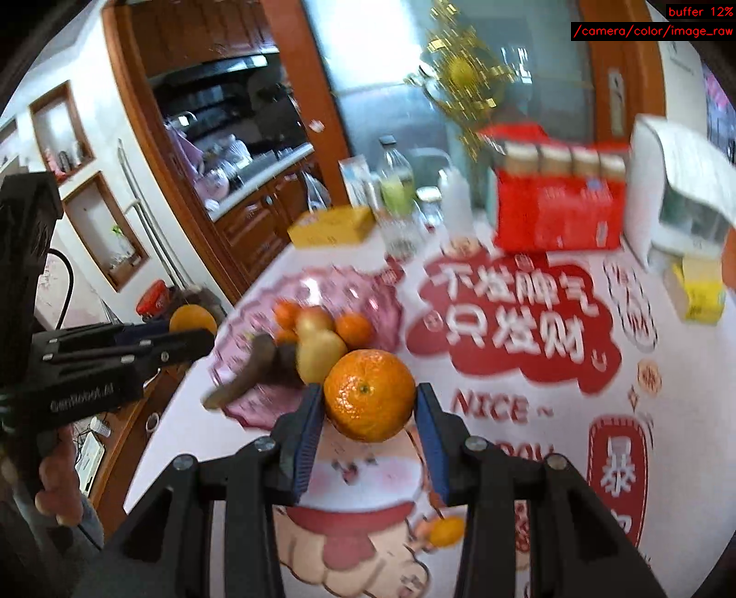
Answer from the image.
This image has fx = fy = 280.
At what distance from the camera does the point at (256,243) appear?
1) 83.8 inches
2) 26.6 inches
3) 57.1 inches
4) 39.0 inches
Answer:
3) 57.1 inches
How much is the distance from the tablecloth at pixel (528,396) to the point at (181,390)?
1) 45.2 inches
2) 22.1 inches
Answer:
2) 22.1 inches
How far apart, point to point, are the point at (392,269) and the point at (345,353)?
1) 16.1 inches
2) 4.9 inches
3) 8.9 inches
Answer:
3) 8.9 inches
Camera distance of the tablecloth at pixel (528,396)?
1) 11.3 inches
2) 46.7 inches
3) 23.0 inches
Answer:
1) 11.3 inches
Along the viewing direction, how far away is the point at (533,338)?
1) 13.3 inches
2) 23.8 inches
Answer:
1) 13.3 inches
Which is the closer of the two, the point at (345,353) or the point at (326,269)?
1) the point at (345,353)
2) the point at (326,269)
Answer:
1) the point at (345,353)
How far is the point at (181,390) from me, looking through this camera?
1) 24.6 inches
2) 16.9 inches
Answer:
2) 16.9 inches
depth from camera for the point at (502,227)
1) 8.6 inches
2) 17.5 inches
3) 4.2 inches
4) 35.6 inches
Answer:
2) 17.5 inches
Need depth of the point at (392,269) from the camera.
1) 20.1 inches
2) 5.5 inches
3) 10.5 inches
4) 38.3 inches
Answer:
1) 20.1 inches
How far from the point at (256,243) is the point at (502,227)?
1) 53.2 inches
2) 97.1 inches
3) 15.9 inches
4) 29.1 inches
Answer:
1) 53.2 inches
